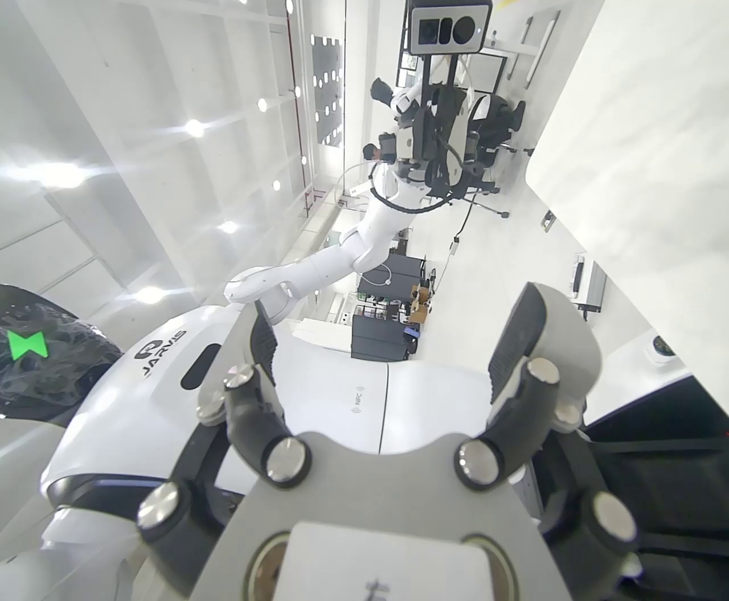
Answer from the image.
**Question:** What's the straight distance from point (484,241) over to point (259,48), in m?
**Answer:** 5.83

**Question:** point (259,48) vs point (484,241), which is further away
**Answer:** point (259,48)

**Question:** what is distance of point (680,126) to the camera
Answer in m.
**Answer:** 0.28

**Question:** Estimate how far from the lens point (99,161) is. Answer in m.
**Answer:** 3.21

**Question:** Camera-to-point (233,251) range, in m?
**Answer:** 5.15

